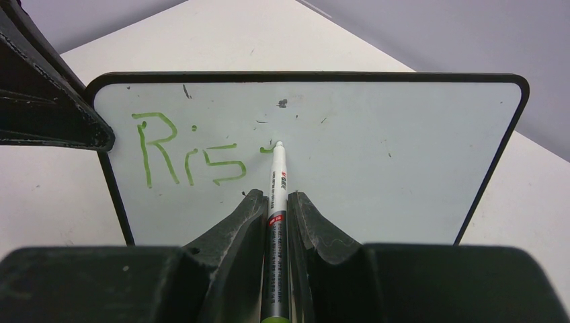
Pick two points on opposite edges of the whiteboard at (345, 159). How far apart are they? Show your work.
Physical span: about 29.1 cm
Edges: (101, 159), (497, 159)
Span in pixels = 497 - 101 = 396 px
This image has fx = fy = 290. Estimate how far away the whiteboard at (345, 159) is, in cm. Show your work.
Depth = focal length * physical span / span in pixels = 290 * 29.1 / 396 = 21.3 cm
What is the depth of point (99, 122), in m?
0.167
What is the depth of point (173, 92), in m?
0.169
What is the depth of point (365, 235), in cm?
25.4
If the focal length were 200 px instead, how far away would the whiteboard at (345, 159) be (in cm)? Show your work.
Depth = focal length * physical span / span in pixels = 200 * 29.1 / 396 = 14.7 cm
